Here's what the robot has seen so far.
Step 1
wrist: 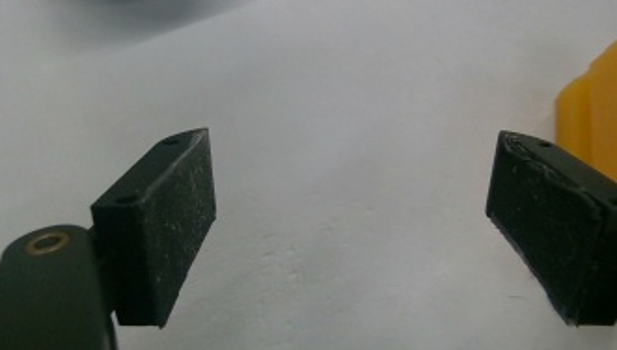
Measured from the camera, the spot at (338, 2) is 22.2 cm away.
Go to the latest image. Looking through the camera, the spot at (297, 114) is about 18.8 cm away.
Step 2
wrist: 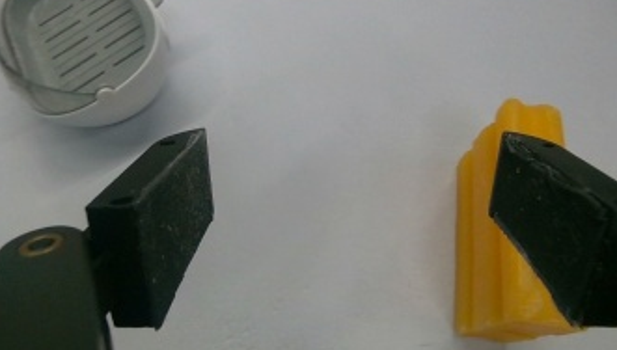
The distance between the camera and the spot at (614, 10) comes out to 33.2 cm.
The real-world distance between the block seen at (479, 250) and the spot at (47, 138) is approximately 26.2 cm.
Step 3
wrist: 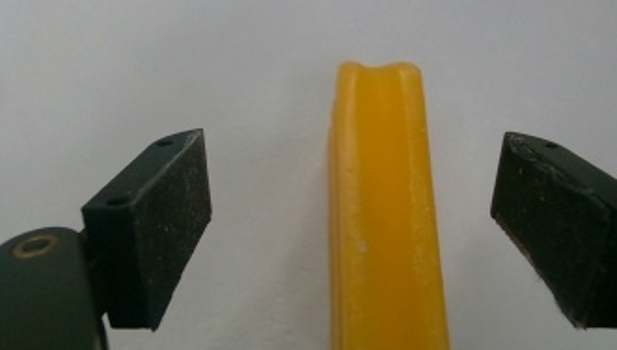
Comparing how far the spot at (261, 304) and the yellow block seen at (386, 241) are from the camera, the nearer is the yellow block seen at (386, 241).
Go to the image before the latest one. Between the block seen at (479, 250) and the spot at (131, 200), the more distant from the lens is the block seen at (479, 250).
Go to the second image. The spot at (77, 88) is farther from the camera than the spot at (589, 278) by 17.1 cm.
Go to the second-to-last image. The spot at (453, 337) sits 21.0 cm from the camera.
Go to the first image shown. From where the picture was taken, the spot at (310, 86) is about 19.6 cm away.
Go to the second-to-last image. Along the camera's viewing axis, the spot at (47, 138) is 25.8 cm out.
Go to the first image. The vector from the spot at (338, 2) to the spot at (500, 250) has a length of 15.3 cm.
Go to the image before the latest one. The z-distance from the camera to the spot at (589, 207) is 7.2 cm.
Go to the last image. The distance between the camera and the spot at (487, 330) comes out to 17.6 cm.
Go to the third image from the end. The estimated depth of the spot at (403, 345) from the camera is 14.8 cm.
